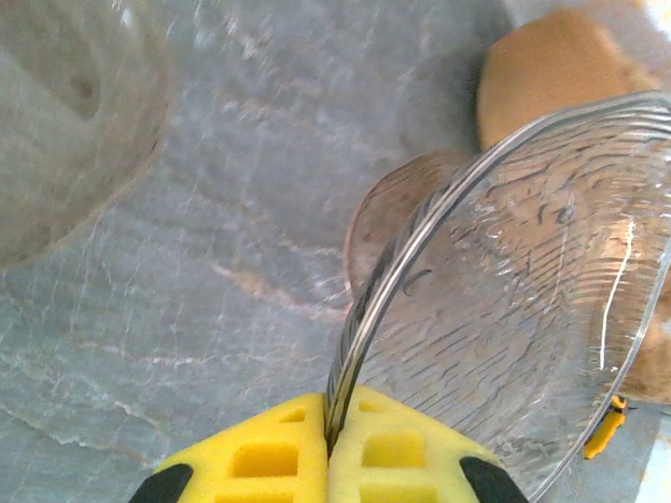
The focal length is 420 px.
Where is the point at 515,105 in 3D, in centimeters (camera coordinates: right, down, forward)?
(12.2, -9.9, 28.6)

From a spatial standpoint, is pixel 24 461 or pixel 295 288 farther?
pixel 295 288

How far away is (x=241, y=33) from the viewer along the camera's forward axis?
0.715 feet

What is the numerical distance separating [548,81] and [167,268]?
259 millimetres

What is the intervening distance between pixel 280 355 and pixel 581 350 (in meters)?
0.157

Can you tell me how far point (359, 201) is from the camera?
0.272 m

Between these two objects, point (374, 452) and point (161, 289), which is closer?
point (374, 452)

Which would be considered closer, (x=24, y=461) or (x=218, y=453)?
(x=218, y=453)

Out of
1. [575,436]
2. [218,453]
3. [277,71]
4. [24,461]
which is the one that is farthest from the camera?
[277,71]

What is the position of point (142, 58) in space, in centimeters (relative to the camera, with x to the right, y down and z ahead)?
(-8.8, -8.8, 19.1)

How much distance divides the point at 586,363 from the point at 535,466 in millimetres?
40

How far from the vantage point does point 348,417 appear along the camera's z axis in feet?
0.248

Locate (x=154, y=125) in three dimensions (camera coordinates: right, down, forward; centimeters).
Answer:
(-8.4, -5.9, 19.7)

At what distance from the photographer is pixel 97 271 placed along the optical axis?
0.187 meters

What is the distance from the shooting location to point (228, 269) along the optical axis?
22.4 cm

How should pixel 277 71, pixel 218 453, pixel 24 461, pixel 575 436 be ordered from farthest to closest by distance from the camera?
pixel 277 71, pixel 24 461, pixel 575 436, pixel 218 453

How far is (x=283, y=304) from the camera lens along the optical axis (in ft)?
0.807

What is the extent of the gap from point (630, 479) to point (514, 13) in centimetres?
66.8

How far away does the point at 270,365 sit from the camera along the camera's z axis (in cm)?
24.4

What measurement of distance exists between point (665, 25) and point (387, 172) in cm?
23.1

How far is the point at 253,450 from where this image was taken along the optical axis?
0.071 m

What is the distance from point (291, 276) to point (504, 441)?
14.5cm

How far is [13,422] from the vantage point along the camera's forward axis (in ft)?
0.569
